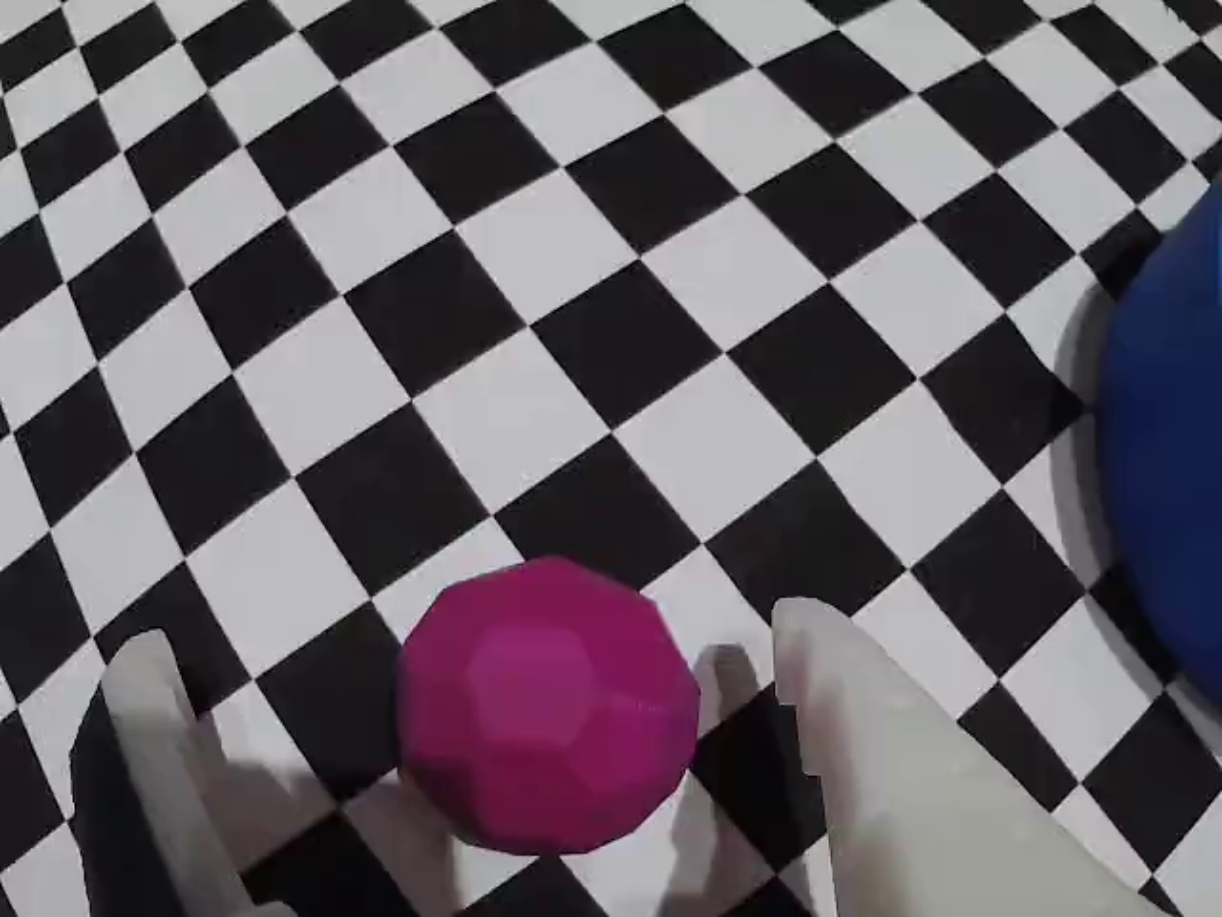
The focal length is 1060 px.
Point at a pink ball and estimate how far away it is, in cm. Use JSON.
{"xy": [548, 696], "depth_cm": 10.0}
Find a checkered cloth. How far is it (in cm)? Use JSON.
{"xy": [707, 300], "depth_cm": 15.3}
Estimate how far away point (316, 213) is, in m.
0.154
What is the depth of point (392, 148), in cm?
15.9
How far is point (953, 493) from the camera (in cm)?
14.5
